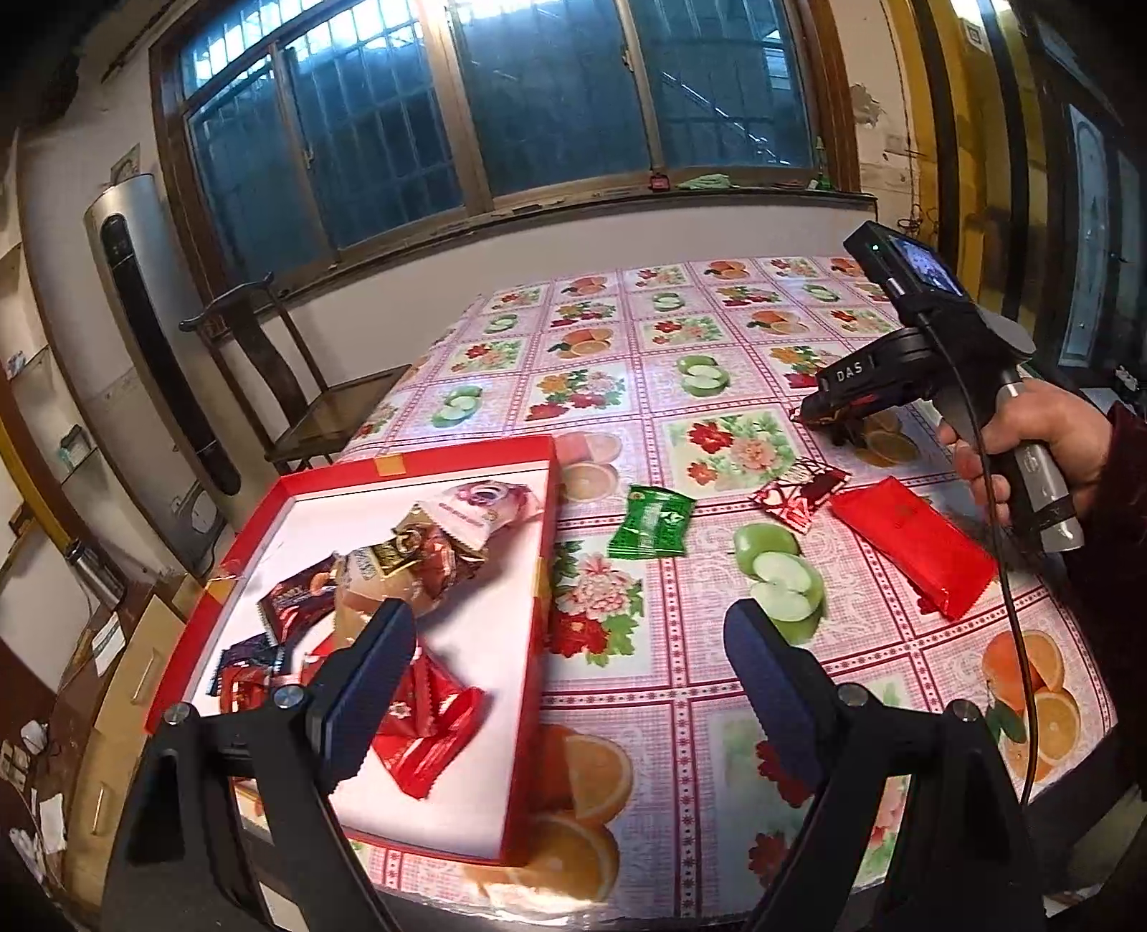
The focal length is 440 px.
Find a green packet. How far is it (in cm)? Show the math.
Position in the image: (651, 532)
Edge pixels: (624, 520), (685, 532)
Size in pixels = sqrt((685 - 624)^2 + (532 - 520)^2) = 62 px
Real size: about 3.7 cm
Depth = focal length * real size / size in pixels = 440 * 3.7 / 62 = 26.3 cm
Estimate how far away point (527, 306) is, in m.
0.679
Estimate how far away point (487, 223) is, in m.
1.245
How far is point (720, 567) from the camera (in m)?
0.237
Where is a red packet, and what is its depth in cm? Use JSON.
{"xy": [945, 564], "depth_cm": 17.6}
